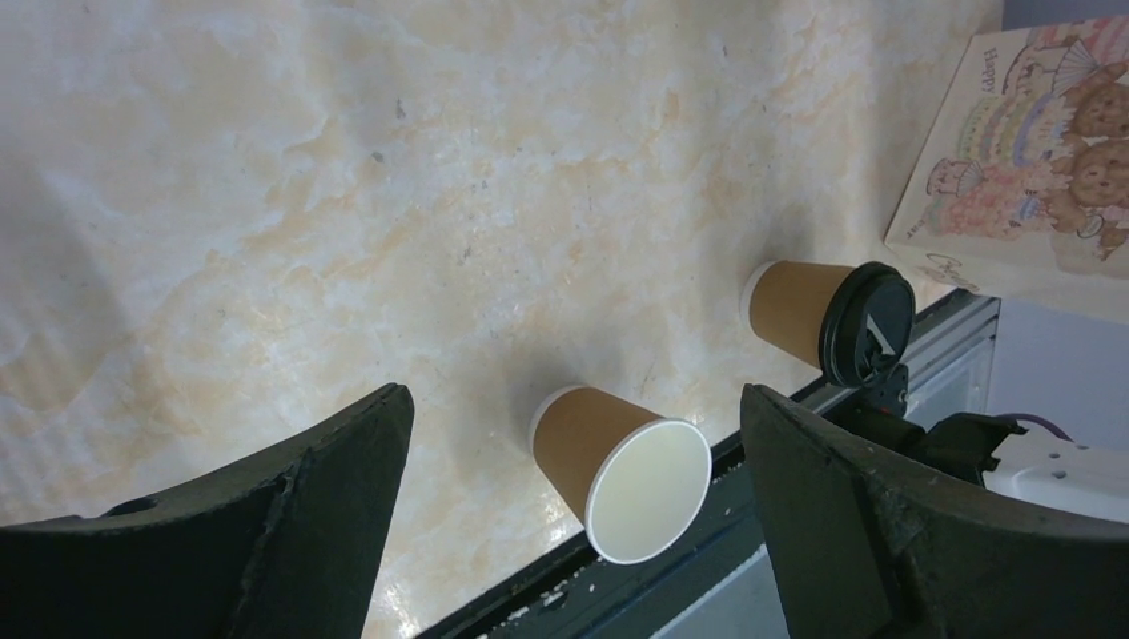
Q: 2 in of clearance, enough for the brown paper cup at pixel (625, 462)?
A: No
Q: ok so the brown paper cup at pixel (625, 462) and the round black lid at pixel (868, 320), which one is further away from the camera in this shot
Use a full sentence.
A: For the brown paper cup at pixel (625, 462) versus the round black lid at pixel (868, 320), the deeper object is the round black lid.
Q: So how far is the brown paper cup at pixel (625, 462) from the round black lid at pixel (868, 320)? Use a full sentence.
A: Going straight from the brown paper cup at pixel (625, 462) to the round black lid at pixel (868, 320) covers 7.9 in.
